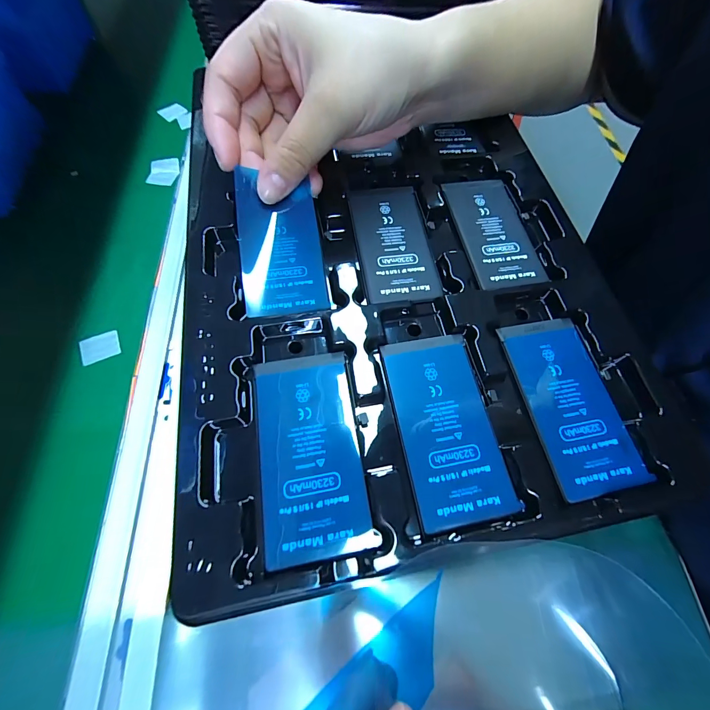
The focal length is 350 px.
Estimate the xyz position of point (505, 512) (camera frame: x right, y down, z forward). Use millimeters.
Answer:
(64, 66, 149)

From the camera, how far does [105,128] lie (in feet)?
1.402

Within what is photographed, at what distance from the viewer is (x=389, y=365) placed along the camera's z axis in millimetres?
174

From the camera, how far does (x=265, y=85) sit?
18.0 centimetres

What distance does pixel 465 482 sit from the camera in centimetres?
15.3

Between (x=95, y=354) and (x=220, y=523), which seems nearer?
(x=220, y=523)

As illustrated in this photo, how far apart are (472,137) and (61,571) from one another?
14.60 inches

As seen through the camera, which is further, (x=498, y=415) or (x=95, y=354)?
(x=95, y=354)

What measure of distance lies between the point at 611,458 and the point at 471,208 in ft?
0.522

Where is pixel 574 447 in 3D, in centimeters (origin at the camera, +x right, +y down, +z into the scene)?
(10.2, 4.2, 15.9)

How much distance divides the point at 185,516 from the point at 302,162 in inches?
6.52

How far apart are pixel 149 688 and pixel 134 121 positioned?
2.054ft

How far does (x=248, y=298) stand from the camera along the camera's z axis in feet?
0.618

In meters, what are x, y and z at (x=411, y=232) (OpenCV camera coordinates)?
(0.035, -0.074, 0.206)

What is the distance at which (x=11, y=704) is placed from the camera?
188 mm

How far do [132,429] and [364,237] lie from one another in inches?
7.58

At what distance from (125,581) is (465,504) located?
19.2 cm

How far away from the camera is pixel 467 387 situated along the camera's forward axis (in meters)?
0.170

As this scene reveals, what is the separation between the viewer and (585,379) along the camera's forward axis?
0.173 meters

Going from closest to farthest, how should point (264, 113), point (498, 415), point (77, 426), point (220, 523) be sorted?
point (220, 523) < point (498, 415) < point (264, 113) < point (77, 426)

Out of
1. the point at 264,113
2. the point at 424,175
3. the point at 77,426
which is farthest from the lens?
the point at 77,426

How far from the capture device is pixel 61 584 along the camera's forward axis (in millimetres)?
208

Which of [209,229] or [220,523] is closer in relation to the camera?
[220,523]
